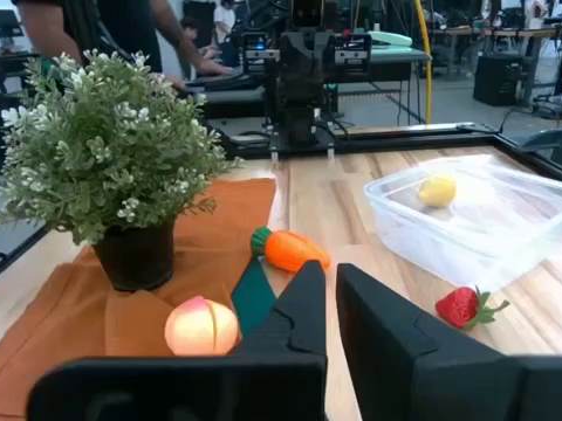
Operator: If some code reports x(the lemon) > x(the orange toy carrot) for this photo, which way across the image, left or right, does its x-axis run?
Robot: Right.
Operator: To drag the orange toy carrot away from the red strawberry located at (x=464, y=310), should I pull it rightward in the picture?
Robot: No.
Operator: To find the lemon in a copy of this photo rotated 180 degrees, should you look on the left or right?
Robot: Left.
Operator: Flicking between left and right images of a stereo camera here, which would appear to jump more: the red strawberry located at (x=464, y=310) or the lemon?
Robot: The red strawberry.
Operator: A graduated filter darkens the photo progressively toward its top edge. Which of the red strawberry located at (x=464, y=310) or the lemon gets darkened more?
Robot: The lemon.
